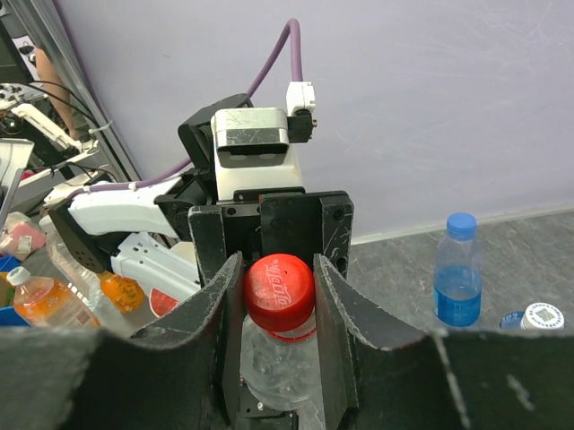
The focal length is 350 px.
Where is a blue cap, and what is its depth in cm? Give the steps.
Pixel: (461, 224)
Edge pixels: (461, 212), (461, 239)
Span in pixels = 239 - 212 = 27 px
Physical span ≈ 3.3 cm
Distance = focal length · physical span / span in pixels = 350 · 3.3 / 27 = 42.8 cm
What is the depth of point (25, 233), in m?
2.710
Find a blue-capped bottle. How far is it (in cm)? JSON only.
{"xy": [457, 272], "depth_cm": 45.1}
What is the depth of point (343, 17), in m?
0.557
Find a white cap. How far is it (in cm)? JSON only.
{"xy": [541, 315], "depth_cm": 32.1}
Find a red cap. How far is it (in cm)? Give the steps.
Pixel: (280, 284)
Edge pixels: (279, 253), (279, 331)
Span in pixels = 331 - 253 = 78 px
Physical span ≈ 2.9 cm
Distance = focal length · physical span / span in pixels = 350 · 2.9 / 78 = 13.0 cm
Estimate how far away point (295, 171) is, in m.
0.240
